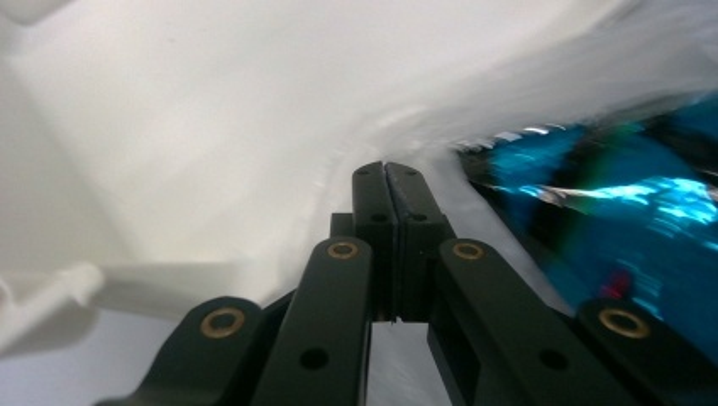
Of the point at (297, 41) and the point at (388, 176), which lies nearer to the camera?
Should be the point at (388, 176).
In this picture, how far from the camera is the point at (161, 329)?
Close to 6.0 inches.
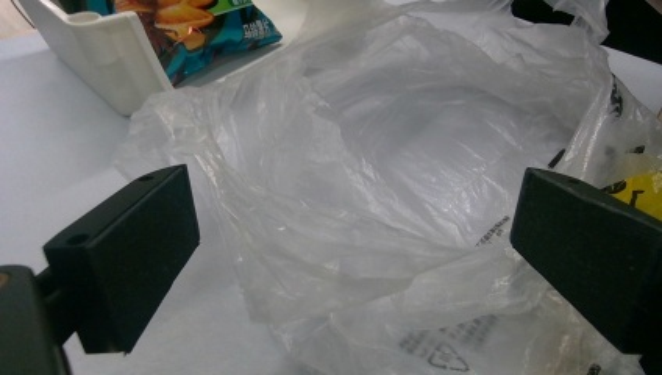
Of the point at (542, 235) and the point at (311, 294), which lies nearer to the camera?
Should be the point at (542, 235).
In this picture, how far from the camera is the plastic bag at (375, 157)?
Close to 9.7 inches.
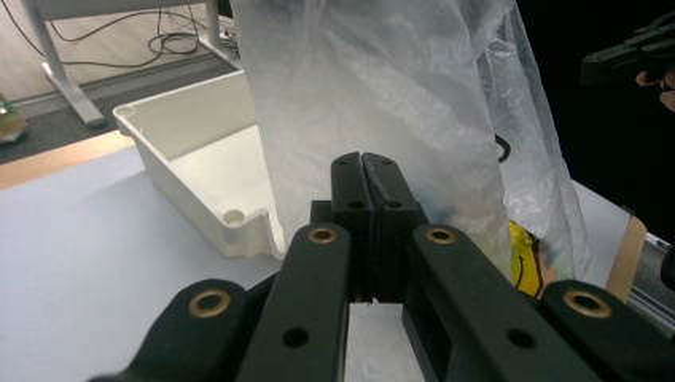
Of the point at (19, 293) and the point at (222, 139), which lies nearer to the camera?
Should be the point at (19, 293).
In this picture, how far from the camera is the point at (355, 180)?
Close to 4.0 inches.
